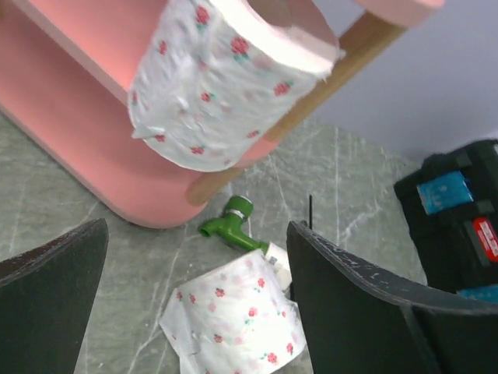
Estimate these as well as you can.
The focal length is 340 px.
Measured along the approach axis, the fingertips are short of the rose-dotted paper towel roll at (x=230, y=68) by 3 inches.
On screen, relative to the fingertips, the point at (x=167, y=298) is lower.
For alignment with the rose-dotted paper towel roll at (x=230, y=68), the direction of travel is right.
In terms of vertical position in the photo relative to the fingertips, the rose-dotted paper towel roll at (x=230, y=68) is further up.
